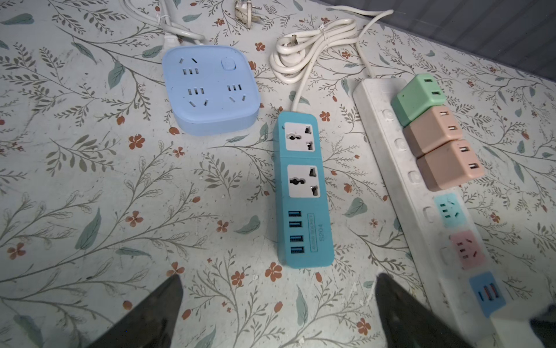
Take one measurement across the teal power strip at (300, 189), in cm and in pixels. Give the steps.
Actual size ≈ 15.7 cm
Opposite edges: (295, 112), (307, 267)
Size in pixels = √((307 - 295)² + (267 - 112)²) = 155 px
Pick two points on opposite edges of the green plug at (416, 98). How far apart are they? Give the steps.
Actual size ≈ 3.9 cm
Opposite edges: (407, 83), (424, 111)
Size in pixels = √((424 - 407)² + (111 - 83)²) = 33 px
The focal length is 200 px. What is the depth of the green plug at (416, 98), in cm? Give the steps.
Depth = focal length × actual size / size in pixels = 200 × 3.9 / 33 = 23.6 cm
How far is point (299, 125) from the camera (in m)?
0.227
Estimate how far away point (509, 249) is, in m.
0.265
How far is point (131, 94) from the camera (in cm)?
23.2
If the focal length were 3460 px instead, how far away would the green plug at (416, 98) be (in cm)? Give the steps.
Depth = focal length × actual size / size in pixels = 3460 × 3.9 / 33 = 408.9 cm
